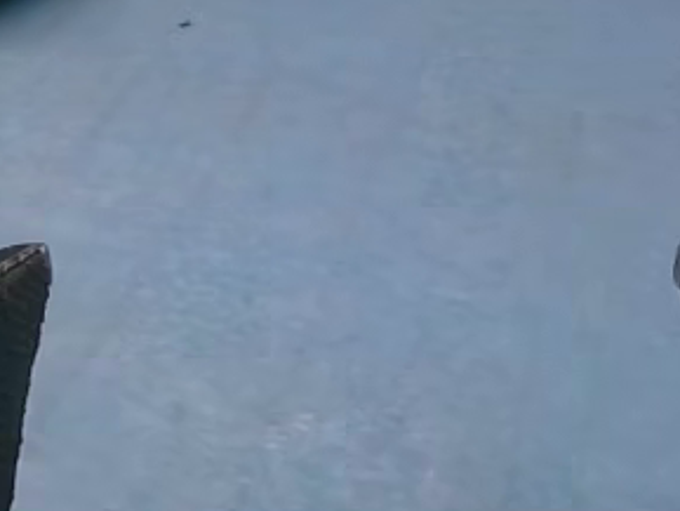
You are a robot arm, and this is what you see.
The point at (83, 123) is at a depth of 253 mm.
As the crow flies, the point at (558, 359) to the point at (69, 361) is 99 mm.
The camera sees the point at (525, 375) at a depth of 184 mm.
